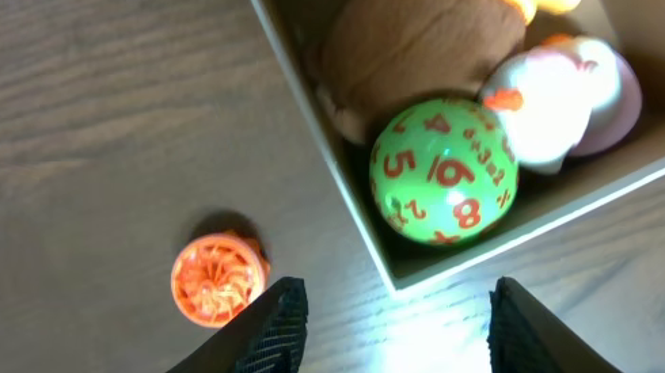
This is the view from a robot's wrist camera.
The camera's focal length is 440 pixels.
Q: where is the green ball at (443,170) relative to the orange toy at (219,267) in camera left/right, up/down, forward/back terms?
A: 11.6 cm to the right, 5.9 cm up and 7.2 cm back
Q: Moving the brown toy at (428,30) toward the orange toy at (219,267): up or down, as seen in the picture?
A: down
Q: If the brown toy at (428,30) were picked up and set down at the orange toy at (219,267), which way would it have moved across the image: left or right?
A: left
